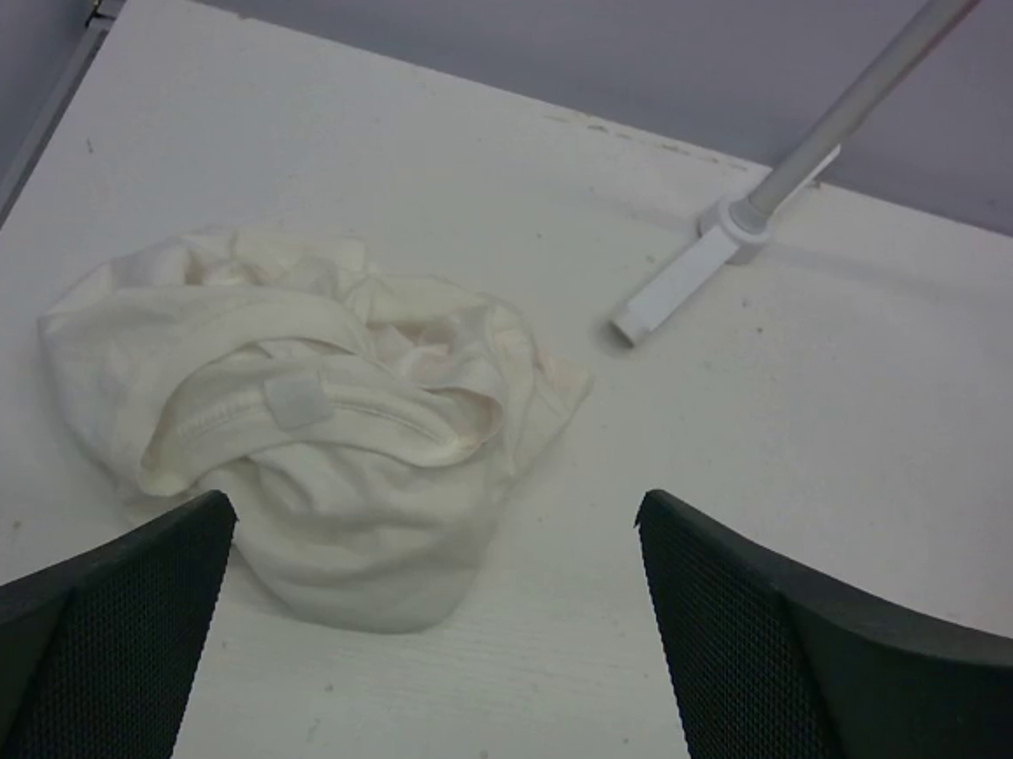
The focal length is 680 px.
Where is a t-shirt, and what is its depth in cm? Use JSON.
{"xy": [436, 577], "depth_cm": 37.7}
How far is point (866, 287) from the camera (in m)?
0.626
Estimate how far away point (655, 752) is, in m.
0.397
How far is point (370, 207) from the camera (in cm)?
52.7
